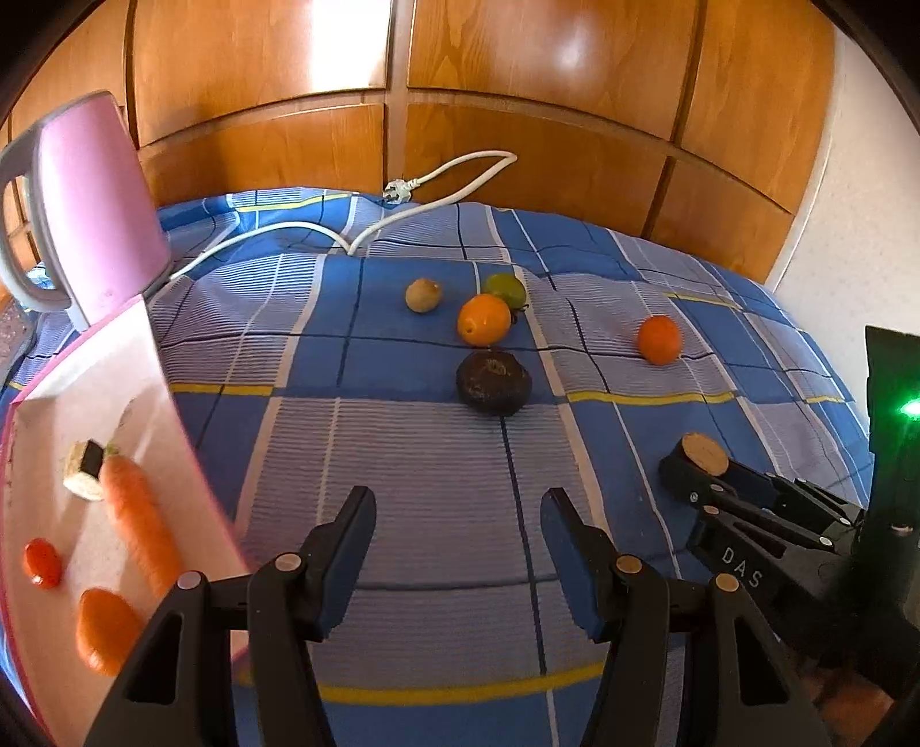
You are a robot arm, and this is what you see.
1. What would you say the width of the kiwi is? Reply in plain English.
roughly 28 millimetres
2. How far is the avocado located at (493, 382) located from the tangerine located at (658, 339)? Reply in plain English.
It comes to 146 millimetres.
